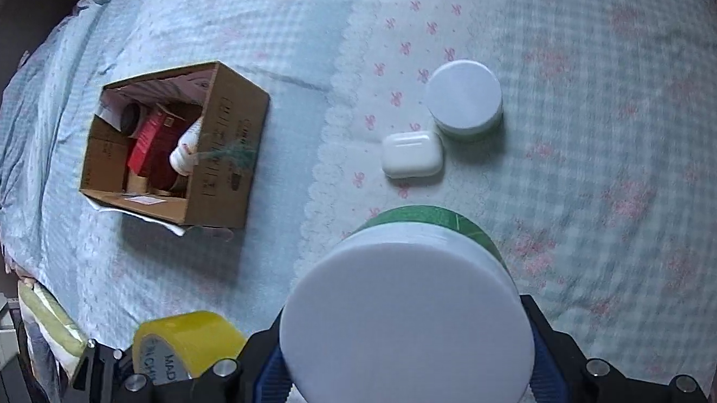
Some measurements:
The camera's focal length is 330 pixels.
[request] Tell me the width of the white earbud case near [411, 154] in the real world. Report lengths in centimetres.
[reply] 6.0
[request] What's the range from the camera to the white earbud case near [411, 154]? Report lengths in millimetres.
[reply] 306
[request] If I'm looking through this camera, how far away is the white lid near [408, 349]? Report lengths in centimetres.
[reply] 6.8
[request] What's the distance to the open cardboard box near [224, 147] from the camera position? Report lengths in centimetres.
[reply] 30.3
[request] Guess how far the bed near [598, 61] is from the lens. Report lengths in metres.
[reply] 0.283
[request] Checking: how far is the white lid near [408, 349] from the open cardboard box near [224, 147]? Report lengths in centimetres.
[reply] 31.9
